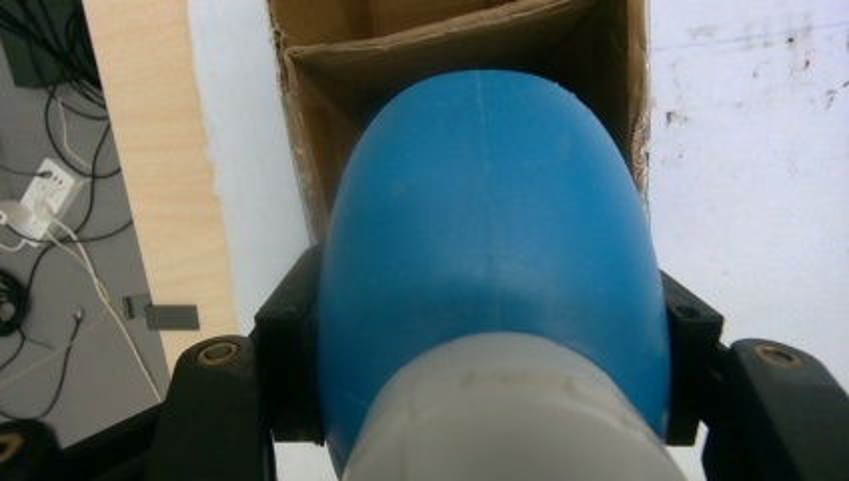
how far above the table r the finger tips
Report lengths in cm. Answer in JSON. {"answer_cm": 18.8}
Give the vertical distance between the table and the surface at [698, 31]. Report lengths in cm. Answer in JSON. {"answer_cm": 0.0}
